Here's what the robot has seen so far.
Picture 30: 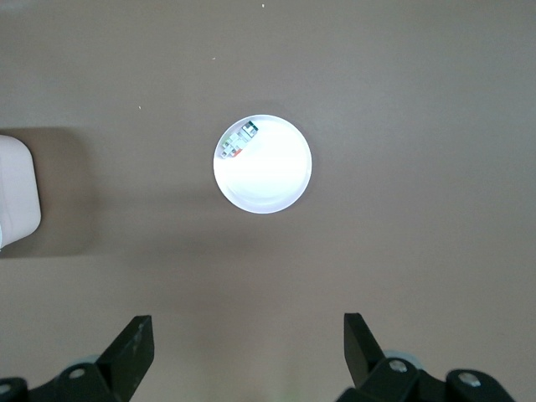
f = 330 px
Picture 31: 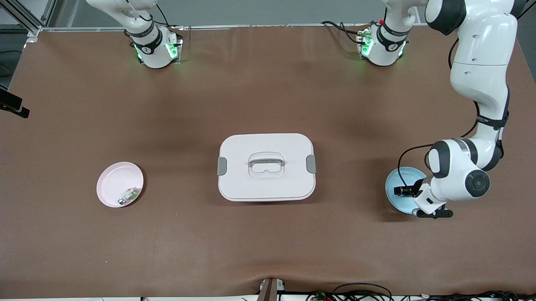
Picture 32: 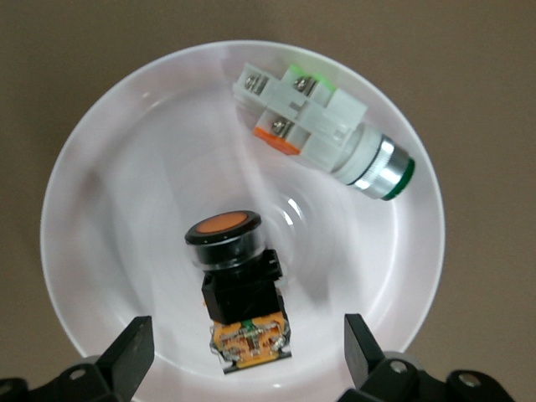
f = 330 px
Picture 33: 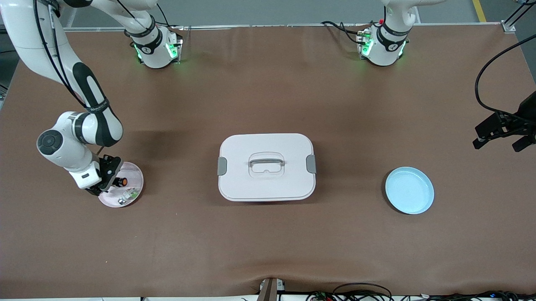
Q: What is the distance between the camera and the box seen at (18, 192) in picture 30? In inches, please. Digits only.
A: 22.6
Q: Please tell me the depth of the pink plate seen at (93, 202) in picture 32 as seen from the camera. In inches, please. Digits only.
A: 6.0
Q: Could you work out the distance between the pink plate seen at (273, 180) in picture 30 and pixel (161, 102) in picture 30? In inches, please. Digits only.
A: 10.1
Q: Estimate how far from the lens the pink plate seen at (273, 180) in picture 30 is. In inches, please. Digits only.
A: 24.6
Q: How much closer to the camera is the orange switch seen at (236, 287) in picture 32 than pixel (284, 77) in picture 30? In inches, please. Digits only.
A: 18.1
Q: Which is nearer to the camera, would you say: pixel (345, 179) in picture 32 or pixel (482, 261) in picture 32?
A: pixel (345, 179) in picture 32
